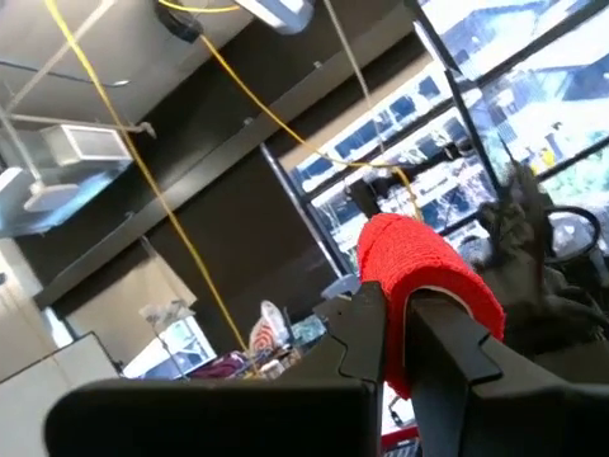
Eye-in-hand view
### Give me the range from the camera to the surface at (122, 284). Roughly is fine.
Its depth is about 447 centimeters.

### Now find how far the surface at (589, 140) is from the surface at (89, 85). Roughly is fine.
Straight line: 382 centimeters.

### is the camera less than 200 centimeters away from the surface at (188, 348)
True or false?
False.

